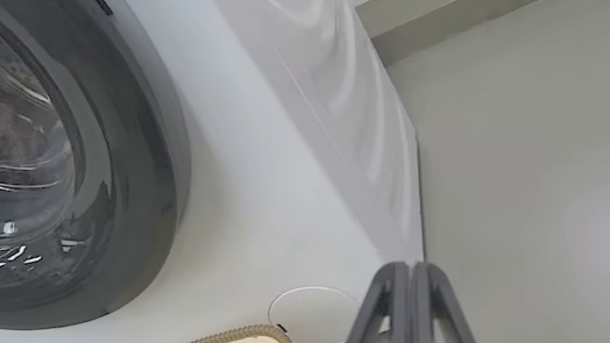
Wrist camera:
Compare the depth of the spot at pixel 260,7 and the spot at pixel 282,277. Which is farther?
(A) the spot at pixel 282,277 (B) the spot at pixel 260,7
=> (A)
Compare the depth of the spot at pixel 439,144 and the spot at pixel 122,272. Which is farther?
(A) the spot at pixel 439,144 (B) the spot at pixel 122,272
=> (A)
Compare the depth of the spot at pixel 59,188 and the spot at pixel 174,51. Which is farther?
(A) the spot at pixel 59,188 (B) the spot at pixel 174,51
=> (A)
